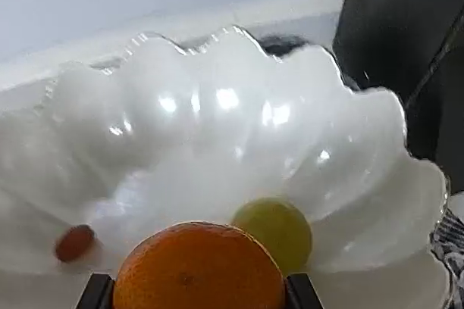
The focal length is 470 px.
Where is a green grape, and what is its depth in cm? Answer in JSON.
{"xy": [279, 226], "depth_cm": 23.9}
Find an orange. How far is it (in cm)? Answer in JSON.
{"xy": [197, 308], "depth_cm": 9.8}
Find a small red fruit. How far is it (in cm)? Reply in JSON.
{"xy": [76, 242], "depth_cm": 28.4}
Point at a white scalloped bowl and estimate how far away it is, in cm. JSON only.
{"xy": [191, 109], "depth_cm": 32.9}
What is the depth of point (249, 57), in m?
0.316
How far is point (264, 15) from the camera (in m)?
0.371
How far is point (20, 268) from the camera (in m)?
0.274
